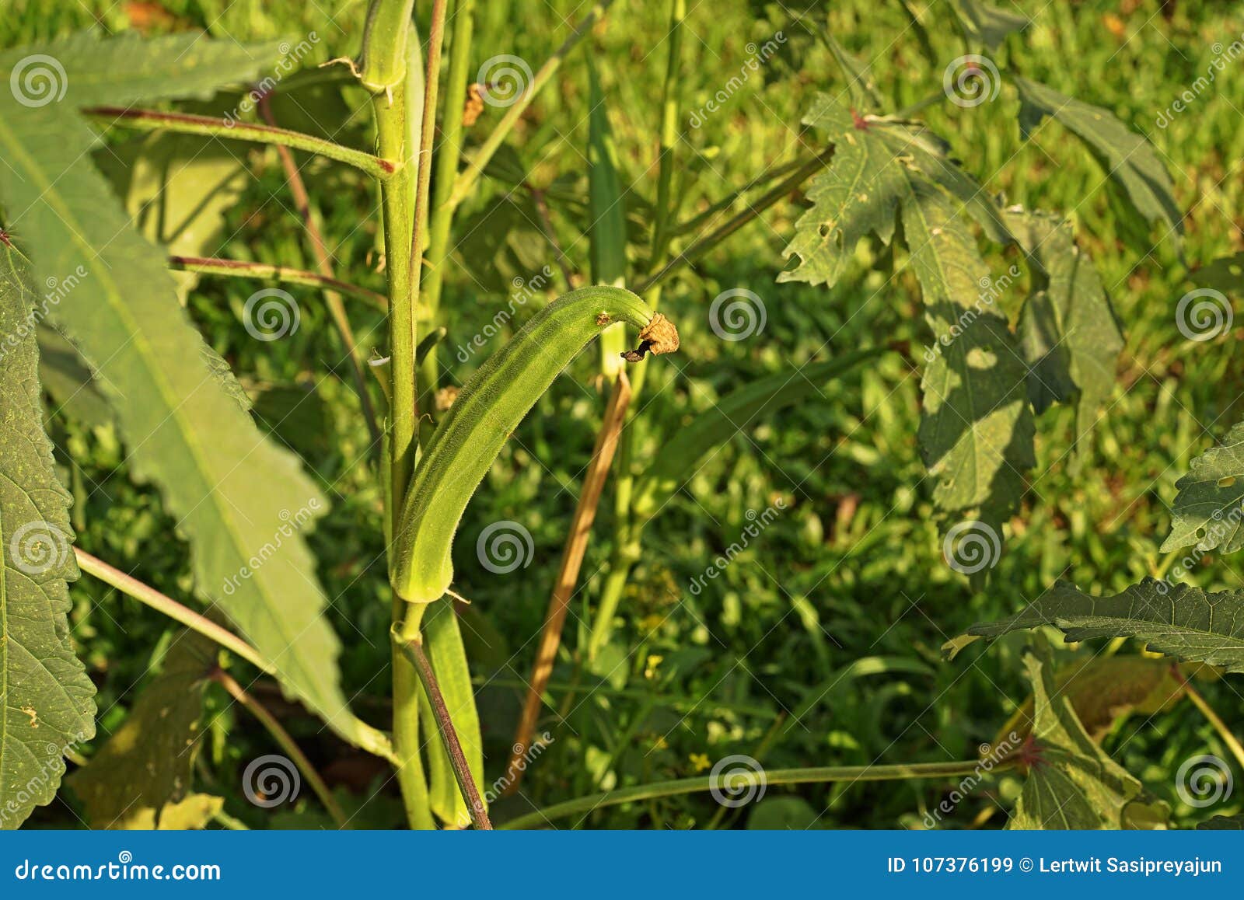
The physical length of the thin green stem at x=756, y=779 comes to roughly 194 millimetres.
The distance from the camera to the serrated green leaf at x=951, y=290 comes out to 697 millimetres.
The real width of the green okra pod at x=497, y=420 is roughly 21 millimetres.
